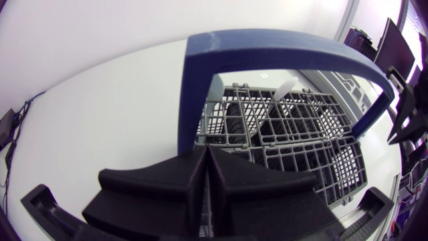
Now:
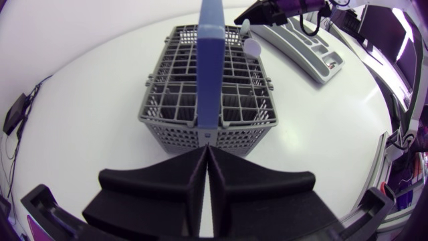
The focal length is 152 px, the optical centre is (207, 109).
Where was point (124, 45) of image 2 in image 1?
[141, 68]
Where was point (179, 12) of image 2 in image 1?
[208, 30]
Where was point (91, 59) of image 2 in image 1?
[94, 82]
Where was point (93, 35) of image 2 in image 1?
[97, 48]
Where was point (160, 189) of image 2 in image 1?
on the gripper
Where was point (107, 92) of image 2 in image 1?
[123, 148]
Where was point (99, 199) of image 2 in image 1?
on the gripper
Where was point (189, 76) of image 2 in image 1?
hidden
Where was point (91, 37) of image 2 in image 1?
[95, 49]
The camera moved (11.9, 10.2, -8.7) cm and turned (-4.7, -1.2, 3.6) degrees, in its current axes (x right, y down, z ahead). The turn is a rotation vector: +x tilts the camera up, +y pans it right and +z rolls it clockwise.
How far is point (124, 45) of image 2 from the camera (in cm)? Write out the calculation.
Match in image 1: (141, 68)
Lens distortion: too large to triangulate
Depth by eye ≈ 44.4 cm
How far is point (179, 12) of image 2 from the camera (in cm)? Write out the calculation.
Match in image 1: (208, 30)
Lens distortion: too large to triangulate
Depth by eye ≈ 56.8 cm
